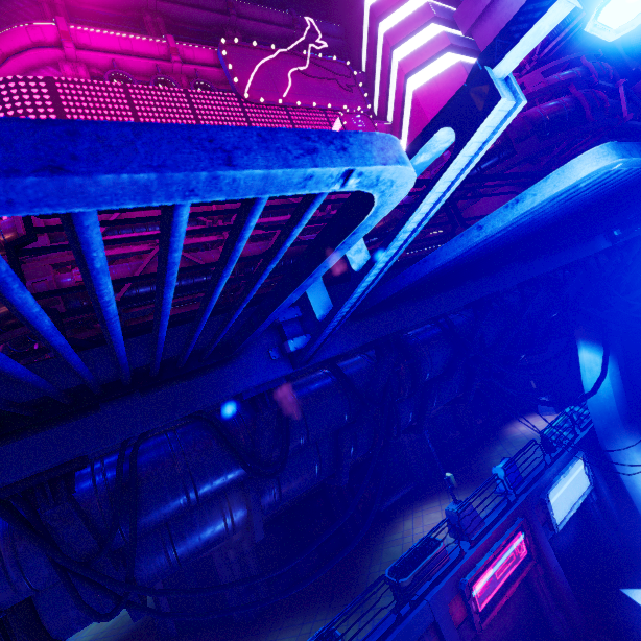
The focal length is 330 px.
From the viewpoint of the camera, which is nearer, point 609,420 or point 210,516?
point 210,516

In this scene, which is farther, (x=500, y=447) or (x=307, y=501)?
(x=500, y=447)

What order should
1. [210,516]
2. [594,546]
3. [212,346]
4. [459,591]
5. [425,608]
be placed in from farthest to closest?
1. [594,546]
2. [459,591]
3. [425,608]
4. [210,516]
5. [212,346]

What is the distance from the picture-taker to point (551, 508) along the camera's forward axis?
1294 centimetres

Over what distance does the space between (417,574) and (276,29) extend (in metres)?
32.2

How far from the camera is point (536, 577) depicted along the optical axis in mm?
12383

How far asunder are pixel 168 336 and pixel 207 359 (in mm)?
359

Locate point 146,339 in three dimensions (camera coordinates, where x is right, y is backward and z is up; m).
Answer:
(-1.30, -2.48, -0.14)

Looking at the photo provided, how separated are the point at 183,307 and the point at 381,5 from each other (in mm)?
26344

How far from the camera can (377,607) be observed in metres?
10.8

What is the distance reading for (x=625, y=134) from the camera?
54.3ft

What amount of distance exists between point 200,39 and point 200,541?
90.9 feet

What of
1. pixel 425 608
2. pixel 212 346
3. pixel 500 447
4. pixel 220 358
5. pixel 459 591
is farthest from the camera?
pixel 500 447

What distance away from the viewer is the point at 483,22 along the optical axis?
869 inches

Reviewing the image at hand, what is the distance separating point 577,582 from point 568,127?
18.2 metres

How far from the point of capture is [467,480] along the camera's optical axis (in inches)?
652

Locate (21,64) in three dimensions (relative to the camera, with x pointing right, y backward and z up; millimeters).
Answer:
(-14304, -15776, 12253)

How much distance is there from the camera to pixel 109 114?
14830 millimetres

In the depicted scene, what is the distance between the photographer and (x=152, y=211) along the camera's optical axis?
13010mm

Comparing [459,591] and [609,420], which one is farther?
[609,420]

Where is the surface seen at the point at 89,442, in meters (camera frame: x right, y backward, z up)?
(-1.50, -2.14, -0.79)

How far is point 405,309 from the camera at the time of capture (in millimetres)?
3776

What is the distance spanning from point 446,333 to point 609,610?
15723 mm
